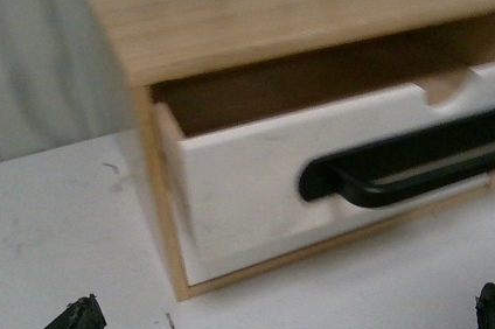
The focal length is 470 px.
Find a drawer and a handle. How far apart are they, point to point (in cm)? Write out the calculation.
Drawer: at (242, 131), depth ≈ 22.7 cm
Handle: at (395, 169), depth ≈ 26.5 cm
Offset across the image ≈ 8.9 cm
Depth offset = 26.5 - 22.7 = 3.8 cm
Straight-line distance = √(offset across the image² + depth offset²) = √(8.9² + 3.8²) = 9.7 cm
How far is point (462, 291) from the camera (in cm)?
38.3
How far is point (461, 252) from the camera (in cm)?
41.5
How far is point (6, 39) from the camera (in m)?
0.51
